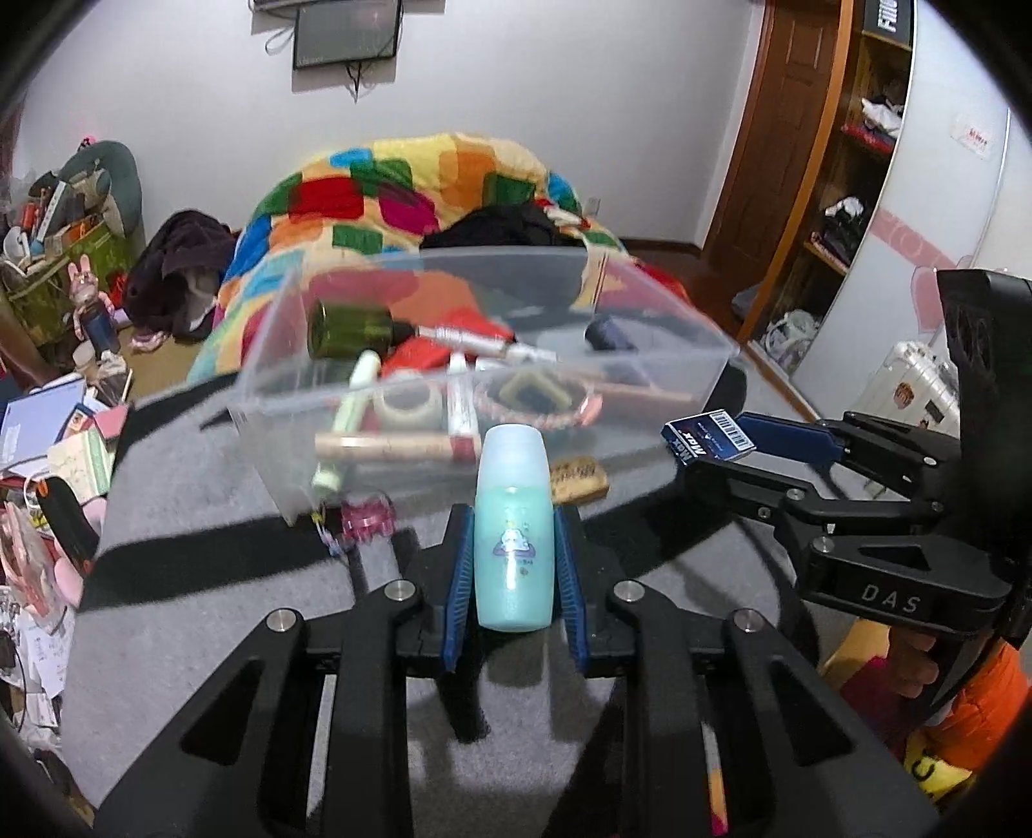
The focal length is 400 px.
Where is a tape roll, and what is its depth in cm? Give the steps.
Position in the image: (413, 405)
Endpoints: (372, 400), (442, 400)
Span in pixels = 442 - 372 = 70 px
True span ≈ 2.8 cm
Distance = focal length · true span / span in pixels = 400 · 2.8 / 70 = 16.0 cm
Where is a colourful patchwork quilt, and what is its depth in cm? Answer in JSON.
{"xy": [374, 199], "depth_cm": 68.8}
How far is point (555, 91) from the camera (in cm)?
134.6
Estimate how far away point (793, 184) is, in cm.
142.4
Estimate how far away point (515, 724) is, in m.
0.12
